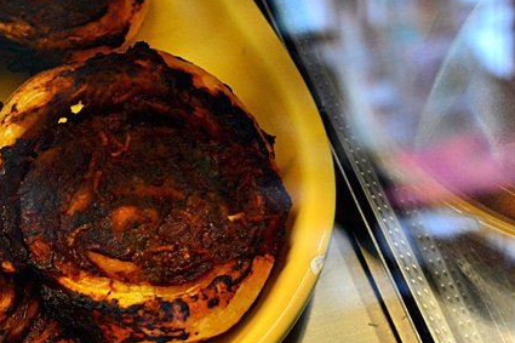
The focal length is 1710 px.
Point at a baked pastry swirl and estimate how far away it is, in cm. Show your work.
Pixel: (133, 198)
Endpoints: (5, 106), (262, 287)
Size in pixels = sqrt((262 - 5)^2 + (287 - 106)^2) = 314 px
Actual size ≈ 10.9 cm
Depth = focal length * actual size / size in pixels = 1710 * 10.9 / 314 = 59.4 cm
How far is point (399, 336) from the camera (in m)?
0.644
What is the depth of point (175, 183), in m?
0.598
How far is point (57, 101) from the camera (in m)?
0.589
